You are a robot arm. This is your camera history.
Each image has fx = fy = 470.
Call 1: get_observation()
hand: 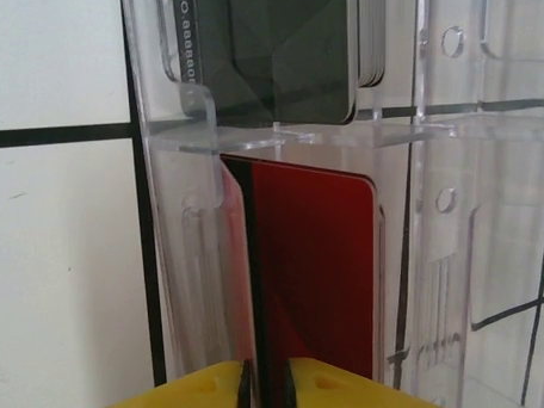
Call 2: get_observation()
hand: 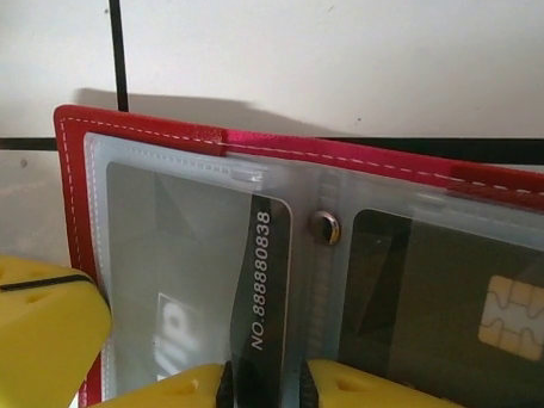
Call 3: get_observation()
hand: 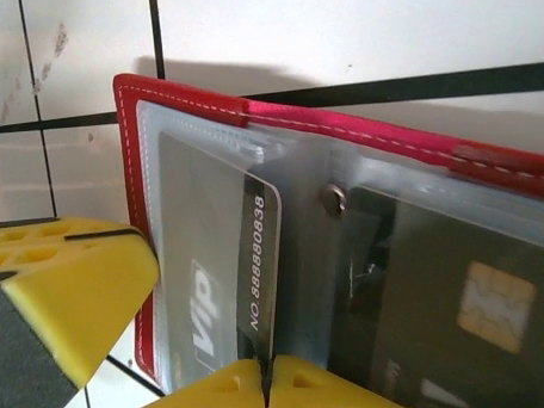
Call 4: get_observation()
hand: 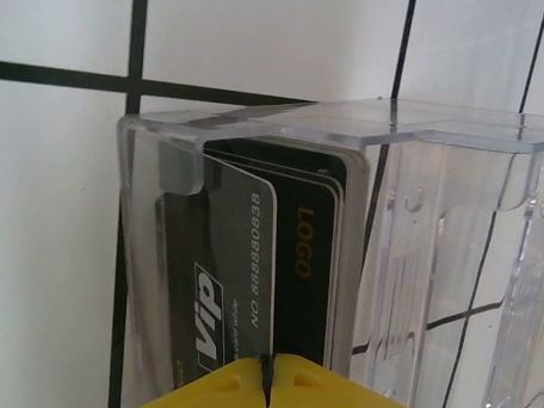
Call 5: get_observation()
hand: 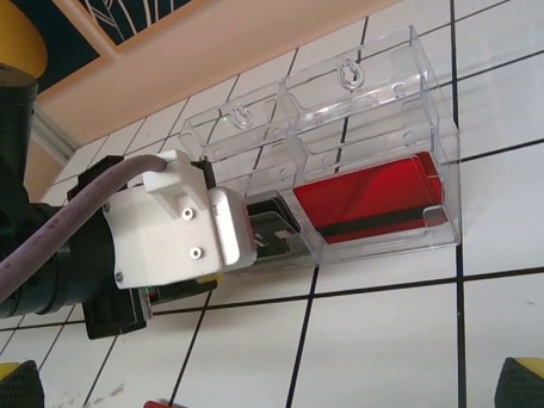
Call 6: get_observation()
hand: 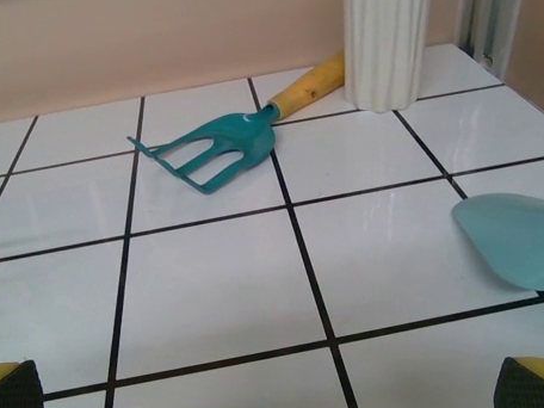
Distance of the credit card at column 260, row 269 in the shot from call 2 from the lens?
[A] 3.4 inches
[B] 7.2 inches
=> [A]
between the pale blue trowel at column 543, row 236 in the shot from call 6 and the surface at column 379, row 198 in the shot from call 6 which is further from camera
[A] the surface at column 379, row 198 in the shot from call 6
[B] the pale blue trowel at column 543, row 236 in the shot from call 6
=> [A]
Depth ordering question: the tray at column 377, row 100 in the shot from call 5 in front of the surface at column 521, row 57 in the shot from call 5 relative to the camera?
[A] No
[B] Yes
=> [A]
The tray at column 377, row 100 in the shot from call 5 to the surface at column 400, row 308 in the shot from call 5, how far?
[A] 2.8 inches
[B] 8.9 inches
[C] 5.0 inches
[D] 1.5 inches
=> [B]
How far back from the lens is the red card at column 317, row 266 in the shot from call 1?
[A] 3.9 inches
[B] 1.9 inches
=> [A]
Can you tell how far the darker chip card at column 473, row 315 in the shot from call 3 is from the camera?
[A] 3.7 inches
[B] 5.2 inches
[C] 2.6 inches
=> [C]
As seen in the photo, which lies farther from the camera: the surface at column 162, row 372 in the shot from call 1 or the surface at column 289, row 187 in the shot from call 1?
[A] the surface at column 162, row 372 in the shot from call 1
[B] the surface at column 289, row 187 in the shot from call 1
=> [A]
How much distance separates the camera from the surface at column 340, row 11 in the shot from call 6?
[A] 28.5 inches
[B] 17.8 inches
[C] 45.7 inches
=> [B]
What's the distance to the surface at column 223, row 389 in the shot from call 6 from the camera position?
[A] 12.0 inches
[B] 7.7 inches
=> [B]
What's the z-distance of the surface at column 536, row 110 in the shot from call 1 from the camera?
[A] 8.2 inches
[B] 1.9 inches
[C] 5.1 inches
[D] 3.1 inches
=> [A]
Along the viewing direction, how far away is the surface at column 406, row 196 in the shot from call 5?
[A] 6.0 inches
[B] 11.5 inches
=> [B]
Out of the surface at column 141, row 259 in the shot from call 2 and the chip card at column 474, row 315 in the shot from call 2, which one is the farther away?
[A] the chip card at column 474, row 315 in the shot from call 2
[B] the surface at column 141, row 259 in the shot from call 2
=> [B]
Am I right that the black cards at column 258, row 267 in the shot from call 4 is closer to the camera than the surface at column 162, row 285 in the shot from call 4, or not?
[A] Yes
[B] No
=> [A]
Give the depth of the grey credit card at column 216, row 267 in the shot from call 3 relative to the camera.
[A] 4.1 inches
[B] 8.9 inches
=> [A]
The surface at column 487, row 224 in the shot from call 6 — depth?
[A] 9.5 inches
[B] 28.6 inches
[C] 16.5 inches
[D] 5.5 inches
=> [A]
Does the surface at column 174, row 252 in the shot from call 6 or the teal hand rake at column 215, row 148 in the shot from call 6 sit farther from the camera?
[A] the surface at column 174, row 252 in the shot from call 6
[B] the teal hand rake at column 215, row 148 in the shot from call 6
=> [B]
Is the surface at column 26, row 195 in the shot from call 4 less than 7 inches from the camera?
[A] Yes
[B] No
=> [A]
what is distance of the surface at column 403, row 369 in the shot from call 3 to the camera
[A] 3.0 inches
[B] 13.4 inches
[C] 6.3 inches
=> [A]
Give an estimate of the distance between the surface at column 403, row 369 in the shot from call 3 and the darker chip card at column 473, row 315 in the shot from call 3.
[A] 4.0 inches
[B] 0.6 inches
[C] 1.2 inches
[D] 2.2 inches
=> [B]
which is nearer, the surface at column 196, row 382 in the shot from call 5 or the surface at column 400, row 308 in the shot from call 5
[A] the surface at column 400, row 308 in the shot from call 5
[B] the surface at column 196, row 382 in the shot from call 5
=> [A]
